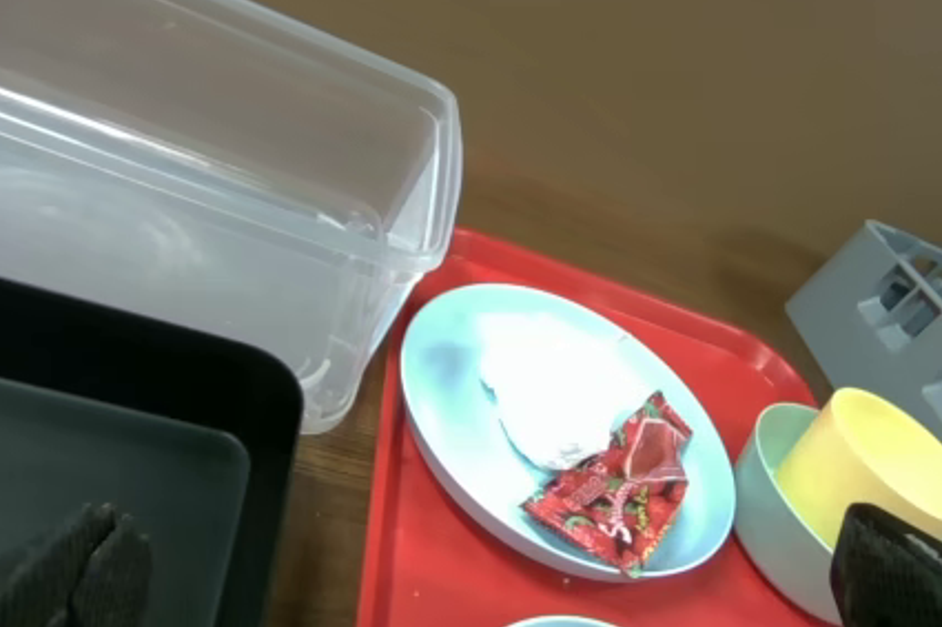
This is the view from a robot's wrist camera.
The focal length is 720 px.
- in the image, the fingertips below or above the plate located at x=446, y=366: below
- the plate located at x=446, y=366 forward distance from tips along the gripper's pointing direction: 10 inches
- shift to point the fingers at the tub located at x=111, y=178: 5 inches to the left, 0 inches up
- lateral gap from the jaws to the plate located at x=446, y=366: 1 inch to the left
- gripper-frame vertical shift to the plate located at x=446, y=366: 5 inches down
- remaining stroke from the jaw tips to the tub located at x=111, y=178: 6 inches
